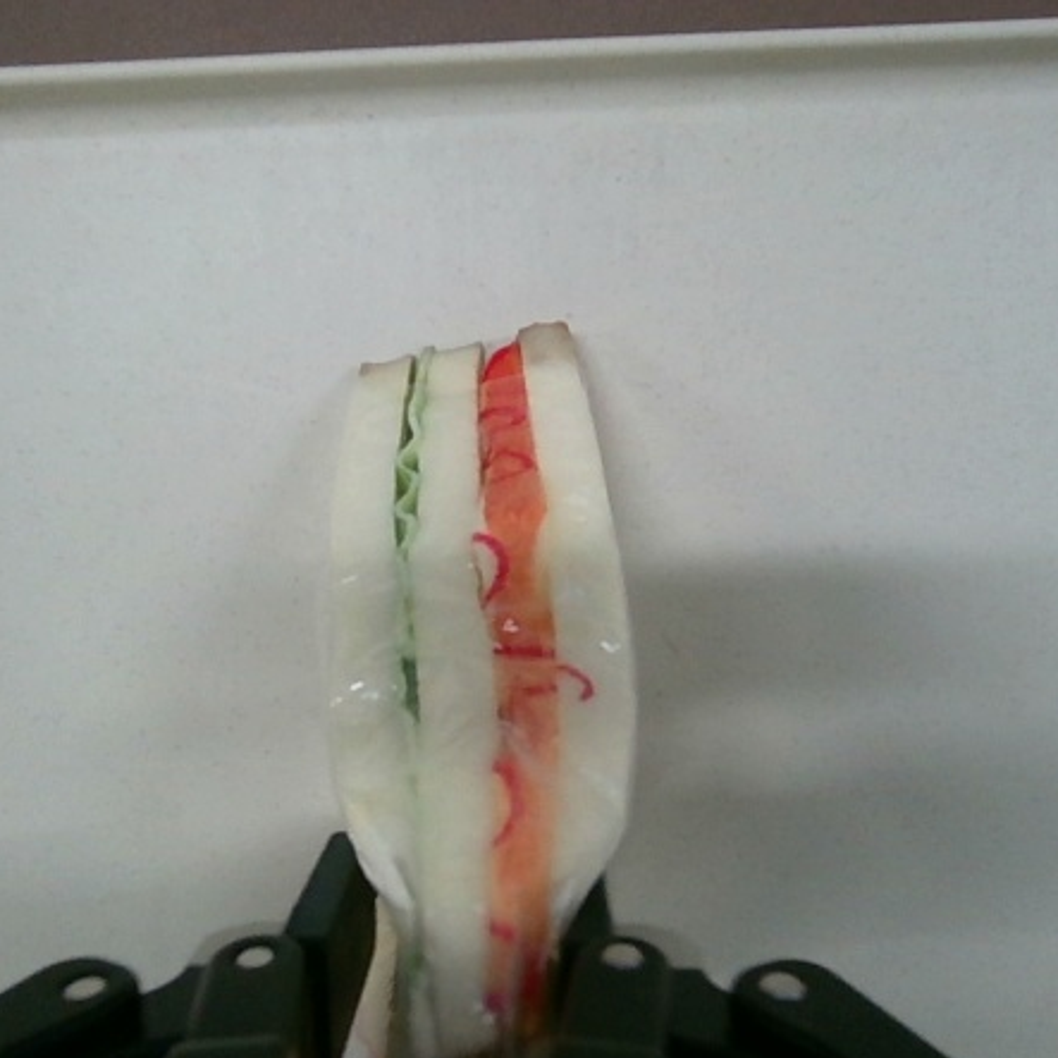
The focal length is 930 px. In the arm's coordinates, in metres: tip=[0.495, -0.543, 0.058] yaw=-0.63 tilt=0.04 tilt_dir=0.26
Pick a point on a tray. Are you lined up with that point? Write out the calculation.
Tray: pixel (925, 304)
Spot straight below the gripper: (467, 882)
Gap right in the image ~ 0.100 m
Gap up in the image ~ 0.106 m
Image right, in the arm's axes = (cos(yaw), sin(yaw)) = (cos(-0.63), sin(-0.63)) = (0.808, -0.589)
Image up, in the arm's axes = (-sin(yaw), cos(yaw)) = (0.589, 0.808)
Move = gap right * image right + gap up * image up = 0.100 * (0.808, -0.589) + 0.106 * (0.589, 0.808) = (0.143, 0.027) m
Goal = tip + move = (0.495, -0.543) + (0.143, 0.027) = (0.638, -0.516) m
Distance to move = sqrt(0.143**2 + 0.027**2) = 0.146 m
Lined up (within 0.02 m)? 0.146 >= 0.02, so no
